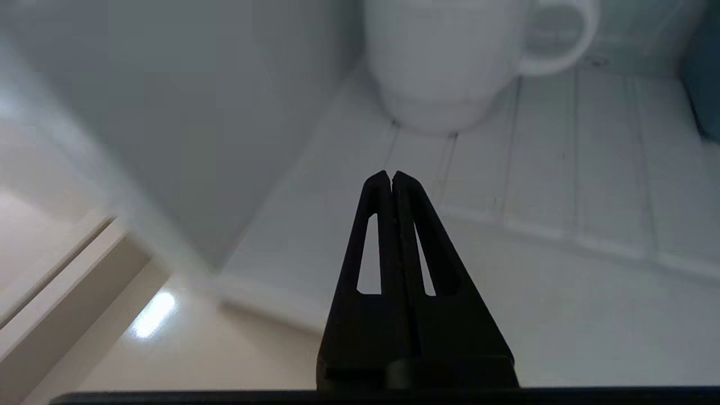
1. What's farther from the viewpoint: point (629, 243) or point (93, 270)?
Point (93, 270)
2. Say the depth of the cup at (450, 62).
Approx. 147mm
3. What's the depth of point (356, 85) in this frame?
Approx. 225mm
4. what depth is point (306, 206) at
Approx. 177mm
